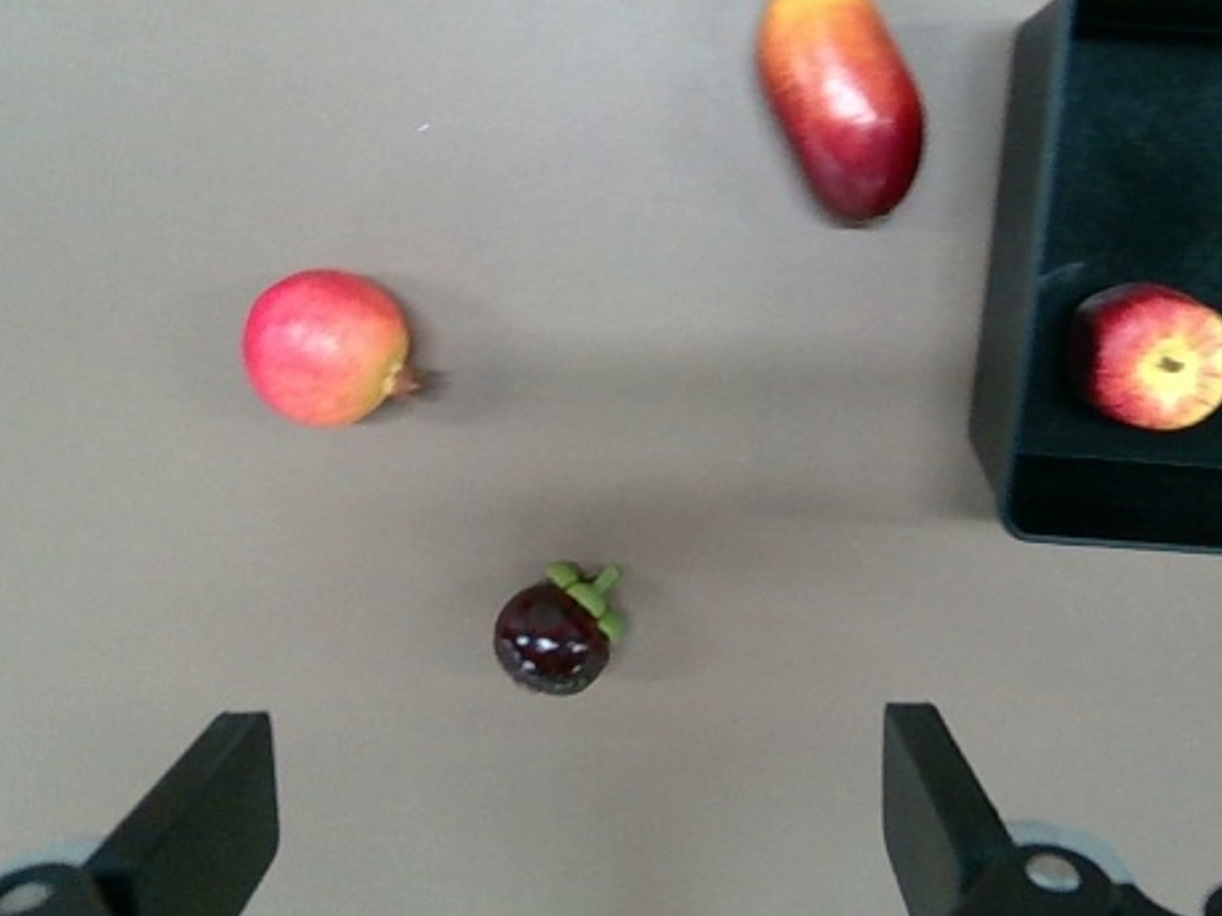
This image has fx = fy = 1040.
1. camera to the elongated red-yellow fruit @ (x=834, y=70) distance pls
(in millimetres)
458 mm
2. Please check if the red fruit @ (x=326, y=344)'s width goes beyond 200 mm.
No
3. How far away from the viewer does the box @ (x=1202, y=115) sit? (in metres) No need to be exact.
0.51 m
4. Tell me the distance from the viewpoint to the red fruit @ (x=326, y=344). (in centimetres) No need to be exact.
48 cm
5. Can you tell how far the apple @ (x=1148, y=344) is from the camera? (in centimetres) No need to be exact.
47 cm
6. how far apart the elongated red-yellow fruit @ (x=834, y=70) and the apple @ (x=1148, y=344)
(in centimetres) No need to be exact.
19 cm
